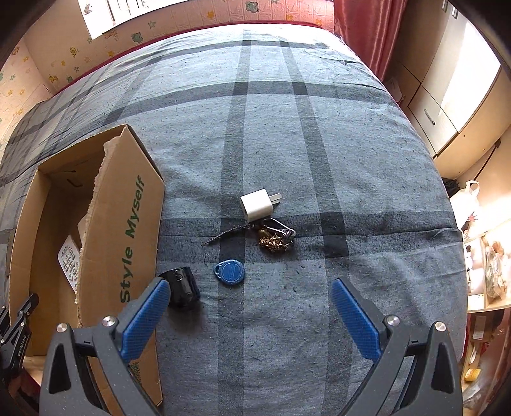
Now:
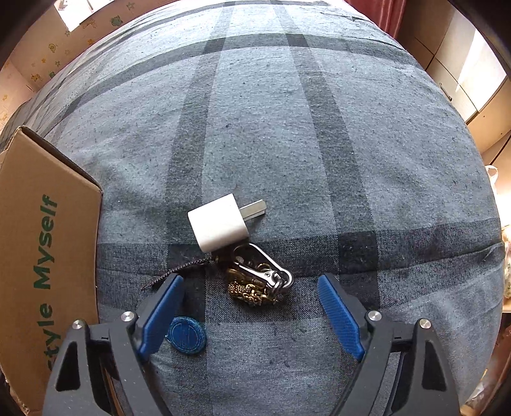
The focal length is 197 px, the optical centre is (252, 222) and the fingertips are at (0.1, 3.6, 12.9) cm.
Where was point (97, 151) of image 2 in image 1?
[156, 157]
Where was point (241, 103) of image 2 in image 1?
[265, 139]
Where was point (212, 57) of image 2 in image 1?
[240, 99]
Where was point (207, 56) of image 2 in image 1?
[236, 98]
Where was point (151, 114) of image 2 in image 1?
[201, 137]
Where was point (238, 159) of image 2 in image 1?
[264, 172]
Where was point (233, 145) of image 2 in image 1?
[261, 164]
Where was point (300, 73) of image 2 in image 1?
[301, 118]
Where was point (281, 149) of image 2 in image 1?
[288, 168]
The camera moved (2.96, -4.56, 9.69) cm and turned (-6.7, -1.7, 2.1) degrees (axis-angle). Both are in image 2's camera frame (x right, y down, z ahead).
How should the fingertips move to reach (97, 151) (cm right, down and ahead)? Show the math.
Match in image 1: (156, 157)
Lens distortion: too large to triangulate
Depth by eye ≈ 16.0 cm
Right of the camera ≈ -17.4 cm
Down from the camera ≈ -7.9 cm
Offset = (right, down, depth) − fingertips = (-17.4, -7.9, 16.0) − (0.1, 3.6, 12.9) = (-17.5, -11.5, 3.1) cm
Between the fingers? no
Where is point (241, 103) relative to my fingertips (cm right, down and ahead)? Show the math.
Match in image 1: (265, 139)
Lens distortion: too large to triangulate
Depth by eye ≈ 15.1 cm
Right of the camera ≈ -0.9 cm
Down from the camera ≈ -10.4 cm
Offset = (right, down, depth) − fingertips = (-0.9, -10.4, 15.1) − (0.1, 3.6, 12.9) = (-1.0, -14.0, 2.2) cm
Between the fingers? no
